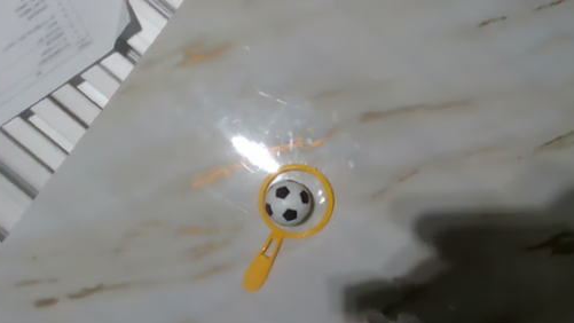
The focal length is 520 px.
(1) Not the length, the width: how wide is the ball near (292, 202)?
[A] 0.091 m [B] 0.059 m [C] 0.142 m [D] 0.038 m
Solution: D
